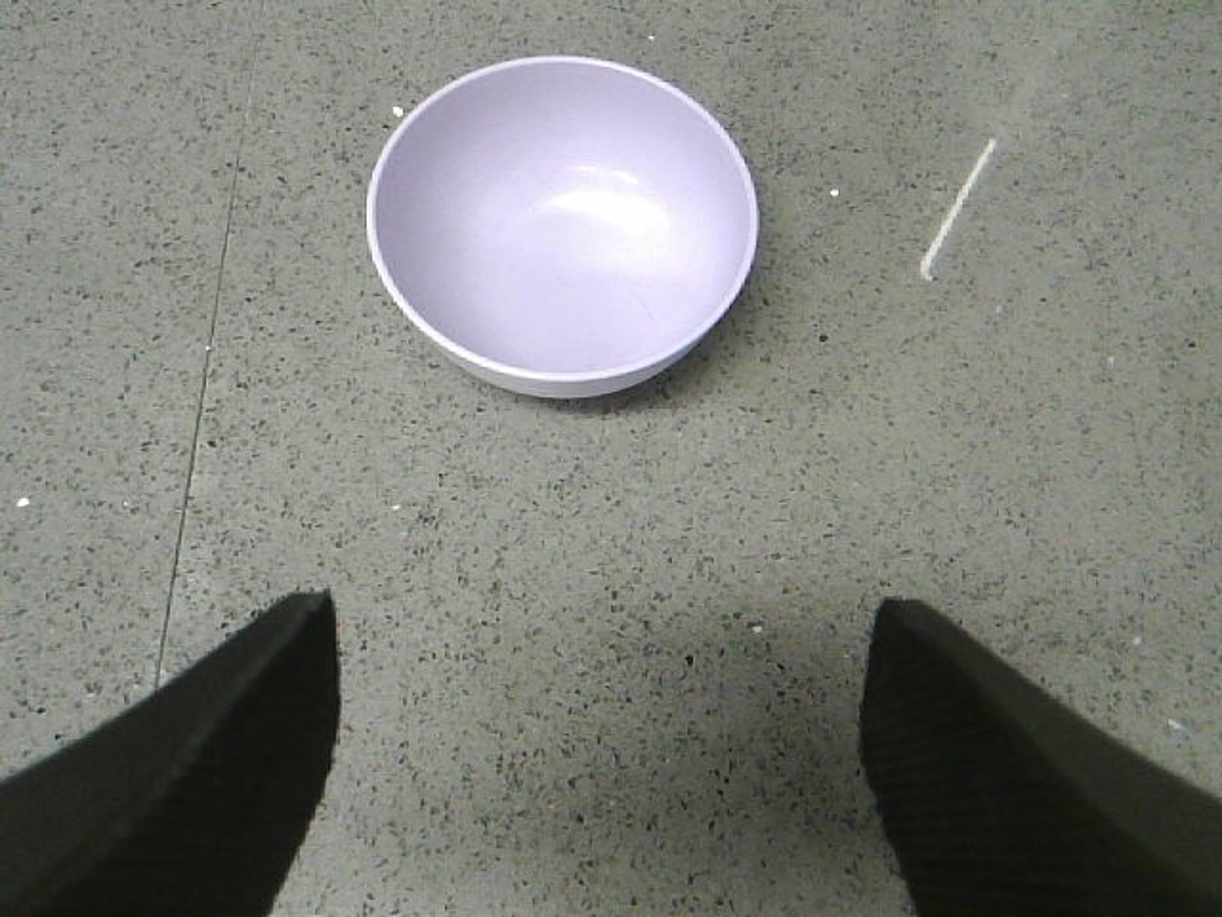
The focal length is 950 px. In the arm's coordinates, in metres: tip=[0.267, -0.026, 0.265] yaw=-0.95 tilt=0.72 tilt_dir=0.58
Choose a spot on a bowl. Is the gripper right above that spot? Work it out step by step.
Bowl: at (564, 211)
Where the gripper would land: (575, 732)
Offset right in the picture ≈ -0.008 m
Offset up in the picture ≈ 0.196 m
Picture right, in the arm's axes = (cos(yaw), sin(yaw)) = (cos(-0.95), sin(-0.95)) = (0.582, -0.813)
Picture up, in the arm's axes = (-sin(yaw), cos(yaw)) = (0.813, 0.582)
Move = offset right × picture right + offset up × picture up = -0.008 × (0.582, -0.813) + 0.196 × (0.813, 0.582) = (0.155, 0.121) m
Goal = tip + move = (0.267, -0.026) + (0.155, 0.121) = (0.422, 0.095) m
Length of the move = √(0.155² + 0.121²) = 0.197 m
Lined up (within 0.02 m)? 0.197 ≥ 0.02, so no
